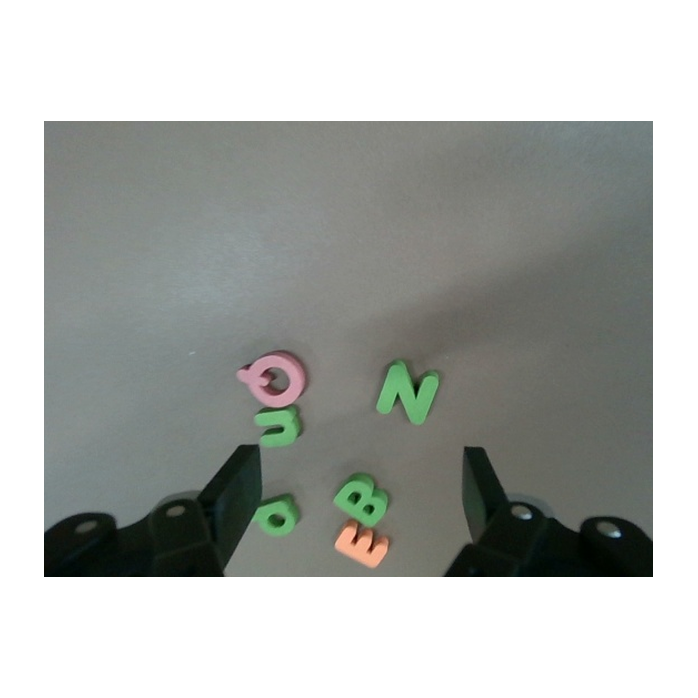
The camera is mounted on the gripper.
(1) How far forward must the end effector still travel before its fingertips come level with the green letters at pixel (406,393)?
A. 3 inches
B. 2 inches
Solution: A
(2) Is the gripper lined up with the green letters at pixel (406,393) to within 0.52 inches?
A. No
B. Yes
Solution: A
